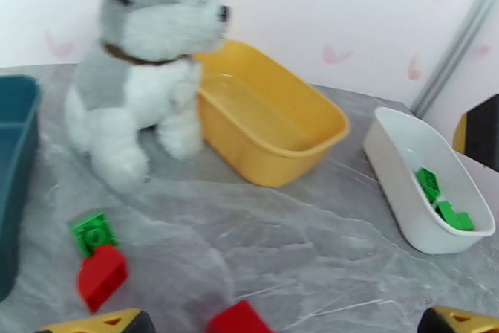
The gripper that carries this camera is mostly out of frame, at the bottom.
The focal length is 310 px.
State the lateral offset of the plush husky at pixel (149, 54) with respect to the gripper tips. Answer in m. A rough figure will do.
left by 0.11 m
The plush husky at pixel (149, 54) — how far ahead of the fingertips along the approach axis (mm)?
approx. 168 mm
